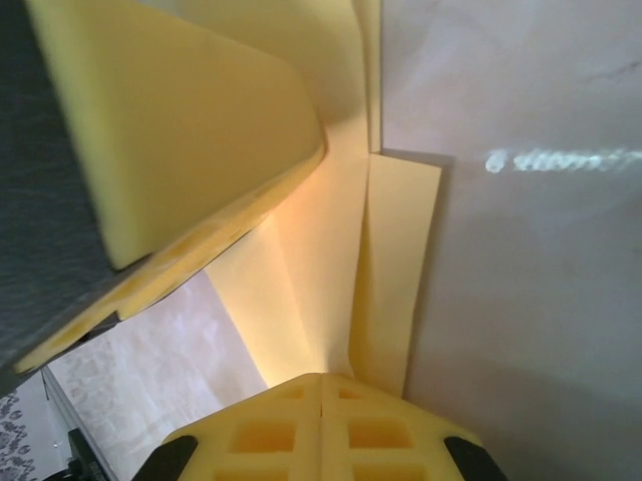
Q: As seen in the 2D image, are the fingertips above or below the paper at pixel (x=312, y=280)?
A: below
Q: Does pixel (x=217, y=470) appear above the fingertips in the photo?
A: no
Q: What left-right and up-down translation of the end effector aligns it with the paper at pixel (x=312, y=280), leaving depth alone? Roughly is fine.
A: 0 inches to the left, 1 inch up
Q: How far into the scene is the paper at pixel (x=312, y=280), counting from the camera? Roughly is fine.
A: around 4 inches
